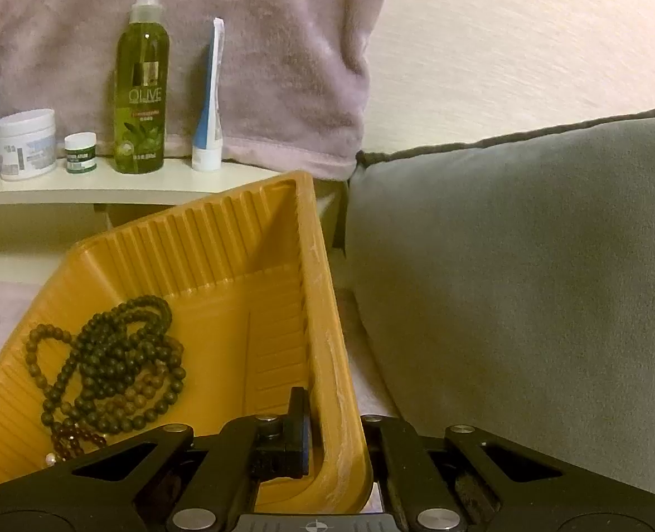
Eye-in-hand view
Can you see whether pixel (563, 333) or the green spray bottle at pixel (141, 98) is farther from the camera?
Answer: The green spray bottle at pixel (141, 98)
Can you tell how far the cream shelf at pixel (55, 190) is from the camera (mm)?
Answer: 295 mm
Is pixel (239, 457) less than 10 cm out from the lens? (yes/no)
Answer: Yes
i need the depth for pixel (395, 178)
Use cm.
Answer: 33.4 cm
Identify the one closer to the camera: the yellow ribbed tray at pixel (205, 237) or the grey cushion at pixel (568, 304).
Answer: The grey cushion
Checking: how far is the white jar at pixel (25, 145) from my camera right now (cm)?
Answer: 28.9 cm
